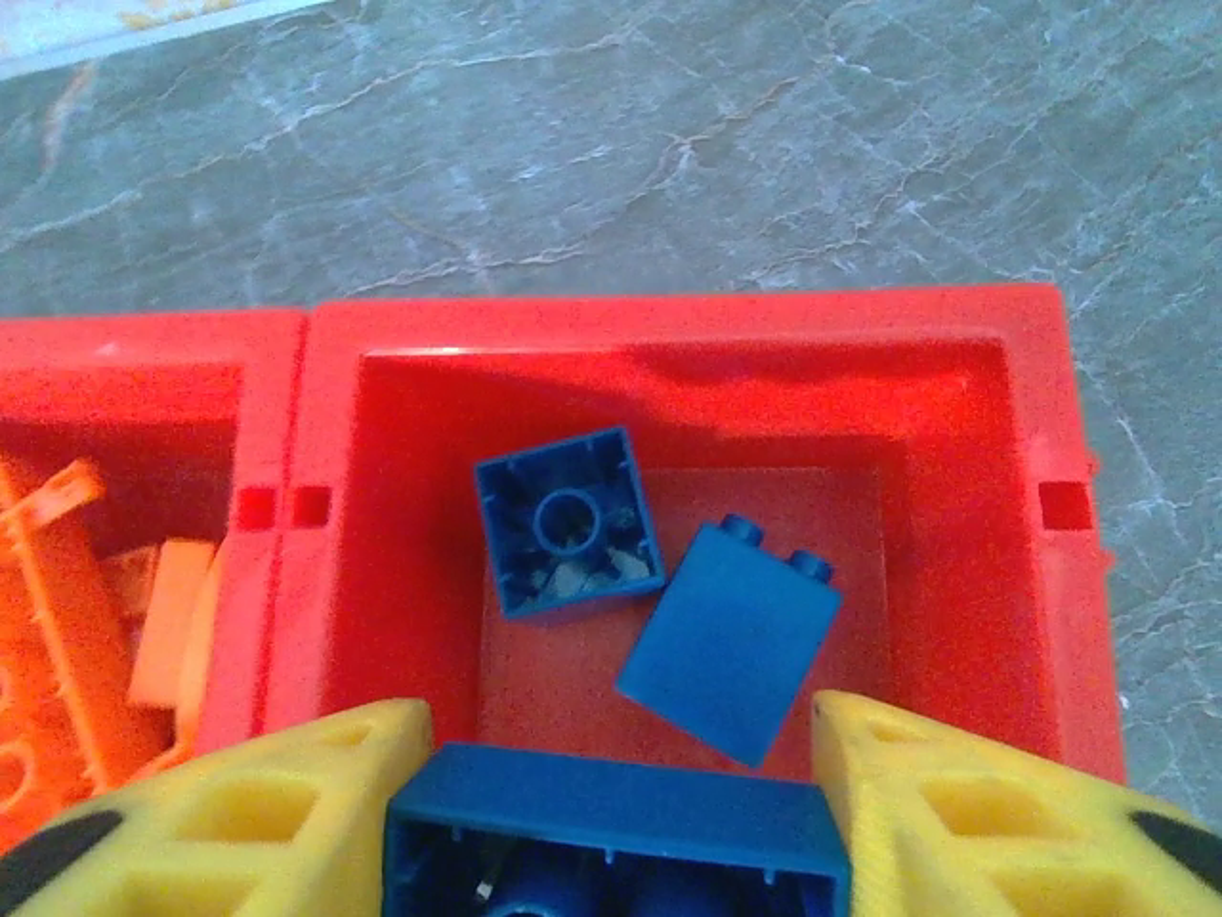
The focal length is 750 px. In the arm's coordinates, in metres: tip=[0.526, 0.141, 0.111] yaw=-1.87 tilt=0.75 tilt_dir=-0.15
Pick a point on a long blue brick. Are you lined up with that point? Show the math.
Long blue brick: at (615, 830)
Spot straight below the gripper: (621, 733)
Offset right in the picture: about 0.002 m
Offset up in the picture: about -0.007 m
Picture right, in the arm's axes = (cos(yaw), sin(yaw)) = (cos(-1.87), sin(-1.87)) = (-0.295, -0.956)
Picture up, in the arm's axes = (-sin(yaw), cos(yaw)) = (0.956, -0.295)
Move = offset right * picture right + offset up * picture up = 0.002 * (-0.295, -0.956) + (-0.007) * (0.956, -0.295) = (-0.007, 0.000) m
Goal = tip + move = (0.526, 0.141) + (-0.007, 0.000) = (0.519, 0.141) m
Length of the move = sqrt((-0.007)^2 + 0.000^2) = 0.007 m
Lined up (within 0.02 m)? 0.007 < 0.02, so yes
